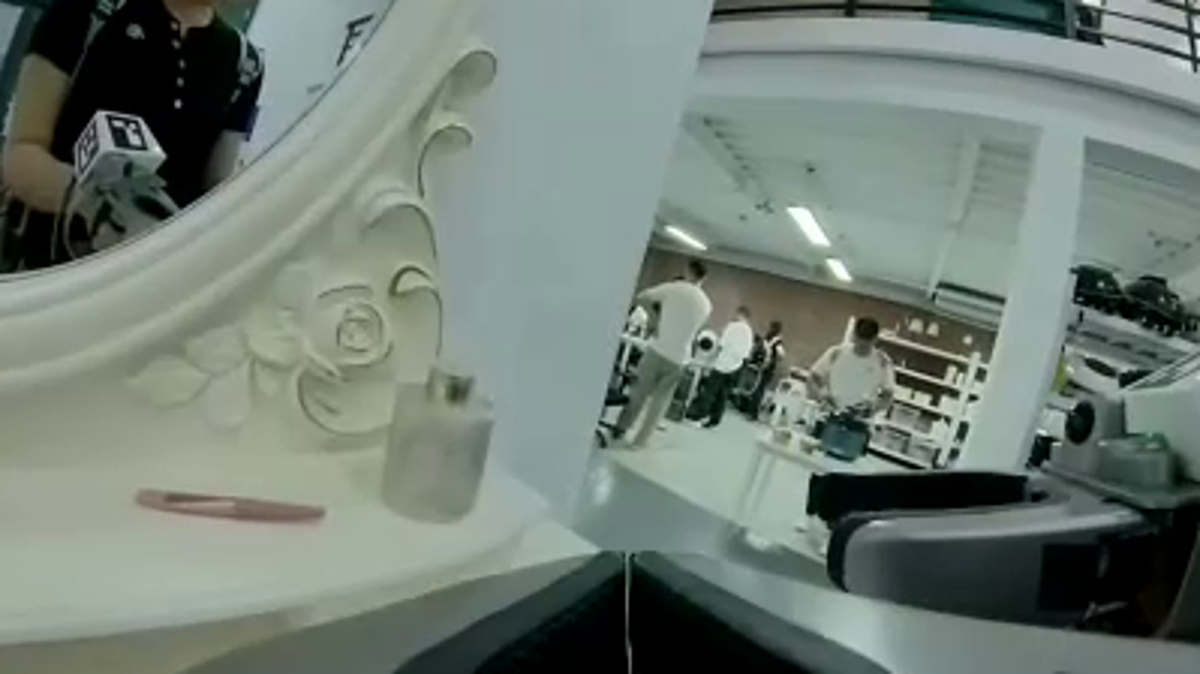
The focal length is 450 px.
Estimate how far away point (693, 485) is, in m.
2.93
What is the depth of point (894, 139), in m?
2.61
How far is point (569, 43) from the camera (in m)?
0.43
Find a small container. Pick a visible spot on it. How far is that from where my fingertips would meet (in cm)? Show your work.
Where the fingertips would meet: at (646, 541), depth ≈ 11.0 cm
Small container: at (443, 422), depth ≈ 26.7 cm
Ahead = object depth − fingertip depth = 26.7 − 11.0 = 15.7 cm
Right of the fingertips ≈ -11.4 cm
Down from the fingertips ≈ 0.2 cm
Total distance = √(ahead² + right² + down²) = √(15.7² + (-11.4)² + 0.2²) = 19.4 cm
